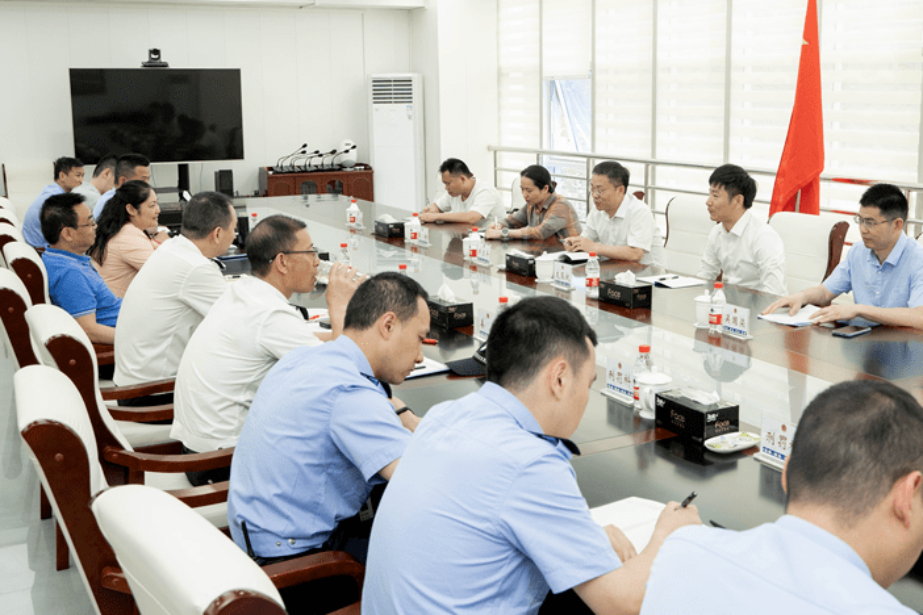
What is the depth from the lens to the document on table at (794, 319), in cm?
379.5
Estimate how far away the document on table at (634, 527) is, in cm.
200.4
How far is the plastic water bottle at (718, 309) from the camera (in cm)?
359.7
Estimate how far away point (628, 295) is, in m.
4.031
